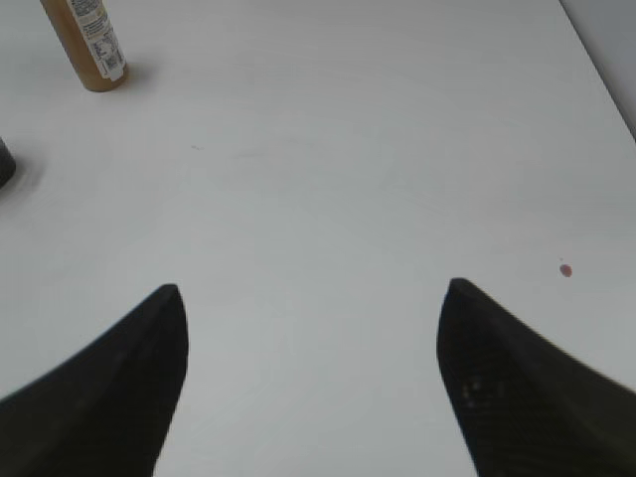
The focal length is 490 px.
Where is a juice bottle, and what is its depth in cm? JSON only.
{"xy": [86, 45], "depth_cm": 46.7}
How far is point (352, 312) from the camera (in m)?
0.353
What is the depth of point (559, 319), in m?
0.346
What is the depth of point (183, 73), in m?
0.524
